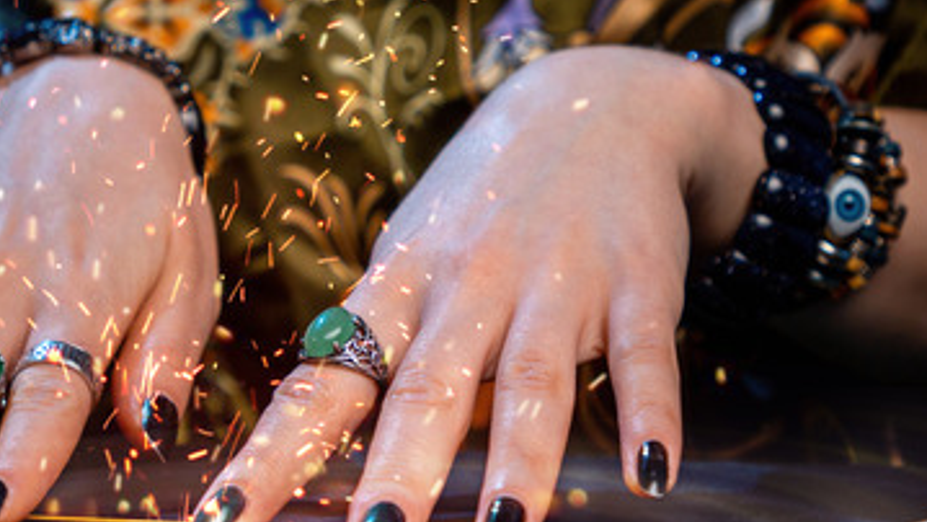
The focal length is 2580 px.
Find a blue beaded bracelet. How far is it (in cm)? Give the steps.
Location: (804, 200)
Opposite edges: (775, 313), (832, 83)
Span in the image = √((832 - 775)² + (313 - 83)²) = 237 px
True span ≈ 6.1 cm
Distance = focal length · true span / span in the image = 2580 · 6.1 / 237 = 66.4 cm
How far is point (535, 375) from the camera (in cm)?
56.2
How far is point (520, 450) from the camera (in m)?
0.537
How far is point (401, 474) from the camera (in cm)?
52.7
